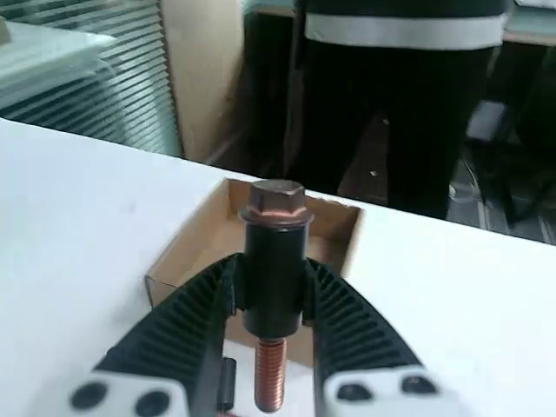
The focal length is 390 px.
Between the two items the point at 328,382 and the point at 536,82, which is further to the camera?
the point at 536,82

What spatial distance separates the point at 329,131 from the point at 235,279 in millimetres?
793

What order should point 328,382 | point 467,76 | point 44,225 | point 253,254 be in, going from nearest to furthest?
point 328,382 < point 253,254 < point 44,225 < point 467,76

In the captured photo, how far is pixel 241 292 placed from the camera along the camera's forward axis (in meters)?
0.14

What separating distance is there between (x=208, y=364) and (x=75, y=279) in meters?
0.33

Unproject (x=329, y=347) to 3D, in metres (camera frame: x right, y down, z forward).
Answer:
(0.010, 0.033, 0.093)

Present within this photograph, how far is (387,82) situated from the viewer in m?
0.79

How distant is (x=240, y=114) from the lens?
1491 millimetres

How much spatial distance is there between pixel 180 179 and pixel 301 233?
404 mm

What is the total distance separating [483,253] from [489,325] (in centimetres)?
9.4

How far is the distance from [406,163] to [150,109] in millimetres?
675

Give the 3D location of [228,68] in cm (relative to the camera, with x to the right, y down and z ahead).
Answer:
(-19.3, -47.4, 132.2)

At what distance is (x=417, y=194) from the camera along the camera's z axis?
93.2cm

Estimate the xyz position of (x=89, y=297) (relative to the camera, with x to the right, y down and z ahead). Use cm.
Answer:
(-17.6, 8.0, 35.3)

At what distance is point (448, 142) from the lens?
0.83 m

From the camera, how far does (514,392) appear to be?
0.981 feet

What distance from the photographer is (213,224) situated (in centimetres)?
40.6

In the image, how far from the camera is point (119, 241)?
41.0 cm

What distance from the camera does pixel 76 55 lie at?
2.754 feet

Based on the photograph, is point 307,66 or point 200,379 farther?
point 307,66

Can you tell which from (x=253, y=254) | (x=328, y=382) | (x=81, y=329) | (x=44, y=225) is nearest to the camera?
(x=328, y=382)

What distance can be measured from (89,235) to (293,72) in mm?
800

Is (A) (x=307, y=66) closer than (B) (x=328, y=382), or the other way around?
(B) (x=328, y=382)
